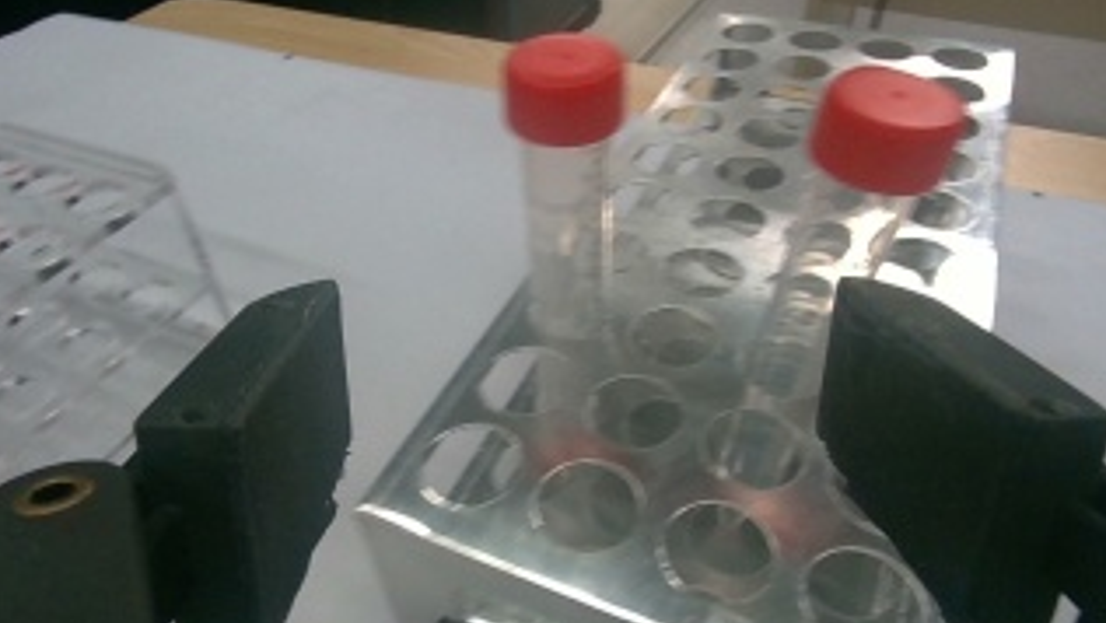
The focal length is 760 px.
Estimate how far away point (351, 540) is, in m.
0.22
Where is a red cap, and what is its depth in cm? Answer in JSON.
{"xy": [565, 68], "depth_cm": 12.4}
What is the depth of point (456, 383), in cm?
15.9
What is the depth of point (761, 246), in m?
0.19
